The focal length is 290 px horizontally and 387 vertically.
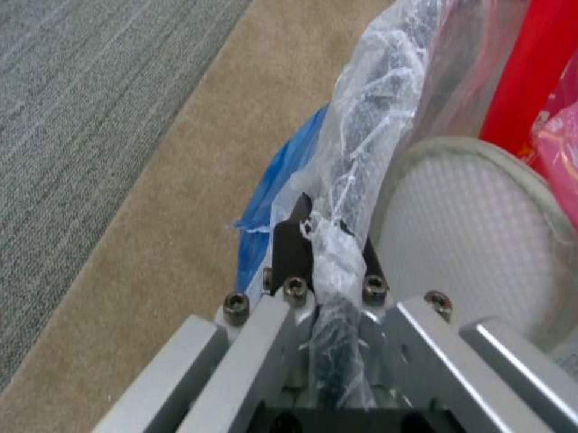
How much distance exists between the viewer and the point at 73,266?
1.280 feet

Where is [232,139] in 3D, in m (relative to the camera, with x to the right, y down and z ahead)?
(-0.100, -0.104, 0.515)

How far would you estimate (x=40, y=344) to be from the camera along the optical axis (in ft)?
1.132

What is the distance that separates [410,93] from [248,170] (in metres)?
0.412

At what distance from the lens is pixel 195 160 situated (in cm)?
48.4

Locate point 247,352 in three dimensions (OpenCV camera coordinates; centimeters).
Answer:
(-1.0, 2.4, 7.1)

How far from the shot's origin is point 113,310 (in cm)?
37.5

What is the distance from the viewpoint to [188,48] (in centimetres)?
57.8

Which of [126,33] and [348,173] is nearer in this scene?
[348,173]

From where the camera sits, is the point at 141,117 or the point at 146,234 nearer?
the point at 146,234

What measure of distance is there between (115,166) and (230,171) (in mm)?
176

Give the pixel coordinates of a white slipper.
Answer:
[475, 234]

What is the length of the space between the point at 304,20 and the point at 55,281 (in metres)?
0.615

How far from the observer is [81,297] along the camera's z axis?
1.222 feet

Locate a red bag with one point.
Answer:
(530, 65)

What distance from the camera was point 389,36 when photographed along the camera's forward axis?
105mm

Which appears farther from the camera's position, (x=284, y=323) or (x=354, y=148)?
(x=354, y=148)

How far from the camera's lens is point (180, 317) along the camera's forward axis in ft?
1.278

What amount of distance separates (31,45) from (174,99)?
0.832ft
